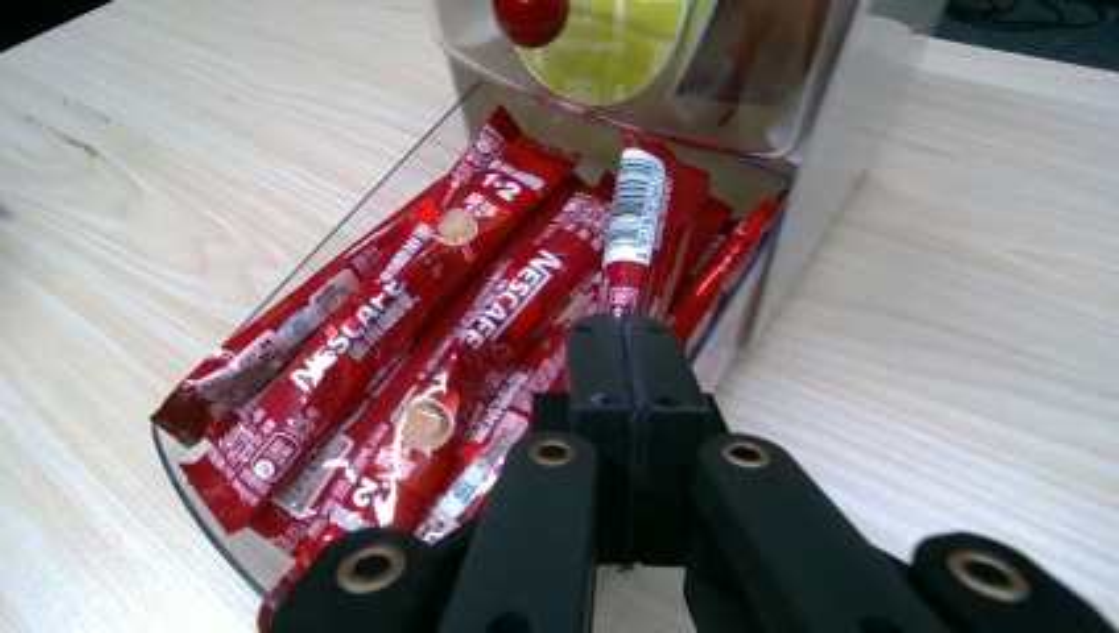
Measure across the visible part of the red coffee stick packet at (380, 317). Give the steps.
Real size: about 14.7 cm
Edge pixels: (208, 505), (540, 144)
Size in the image = sqrt((540 - 208)^2 + (505 - 144)^2) = 490 px
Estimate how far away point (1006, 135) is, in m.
0.293
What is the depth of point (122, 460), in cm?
22.3
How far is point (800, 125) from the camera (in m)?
0.132
